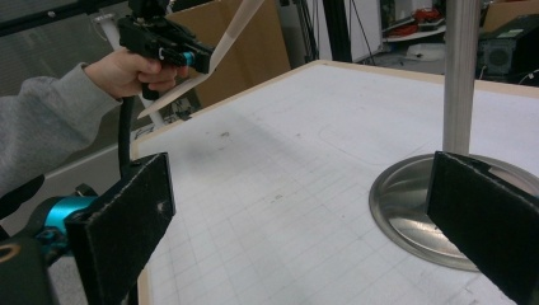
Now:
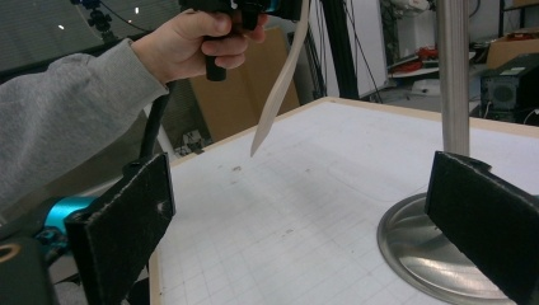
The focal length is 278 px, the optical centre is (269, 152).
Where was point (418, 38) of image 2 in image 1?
[415, 0]
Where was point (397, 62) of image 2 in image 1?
[392, 26]
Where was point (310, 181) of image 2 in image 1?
[301, 145]
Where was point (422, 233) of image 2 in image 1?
[416, 196]
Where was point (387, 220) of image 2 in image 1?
[379, 184]
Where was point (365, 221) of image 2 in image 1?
[357, 185]
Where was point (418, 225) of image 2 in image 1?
[412, 189]
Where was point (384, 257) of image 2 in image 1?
[376, 221]
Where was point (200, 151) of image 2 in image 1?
[187, 118]
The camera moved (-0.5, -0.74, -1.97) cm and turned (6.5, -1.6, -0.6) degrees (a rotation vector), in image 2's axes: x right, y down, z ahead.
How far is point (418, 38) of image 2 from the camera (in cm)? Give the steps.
Match in image 1: (415, 0)
Lens distortion: small
With the camera's turn undone = (415, 0) rotated by (-6.5, 1.6, 0.6) degrees = (418, 38)
Parallax in x = 418 - 418 = 0 px, too small to triangulate
Depth ≈ 300.0 cm
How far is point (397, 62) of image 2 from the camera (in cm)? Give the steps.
Match in image 1: (392, 26)
Lens distortion: small
With the camera's turn undone = (392, 26) rotated by (-6.5, 1.6, 0.6) degrees = (397, 62)
Parallax in x = 397 - 397 = 0 px, too small to triangulate
Depth ≈ 310.6 cm
